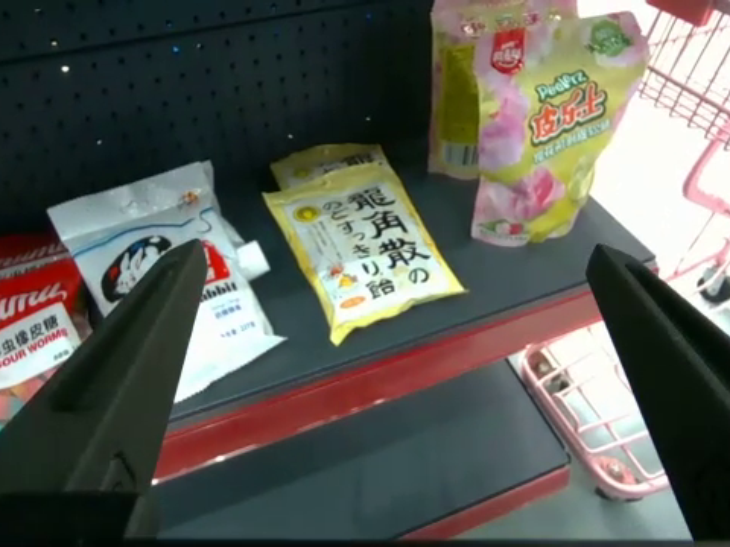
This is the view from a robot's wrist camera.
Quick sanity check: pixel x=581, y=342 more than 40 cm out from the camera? yes
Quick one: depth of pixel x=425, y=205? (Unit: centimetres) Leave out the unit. 54.0
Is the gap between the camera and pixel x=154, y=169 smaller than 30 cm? no
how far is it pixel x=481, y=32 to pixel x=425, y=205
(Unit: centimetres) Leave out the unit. 17.4
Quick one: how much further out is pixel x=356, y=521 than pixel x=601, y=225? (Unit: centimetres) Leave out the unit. 15.8
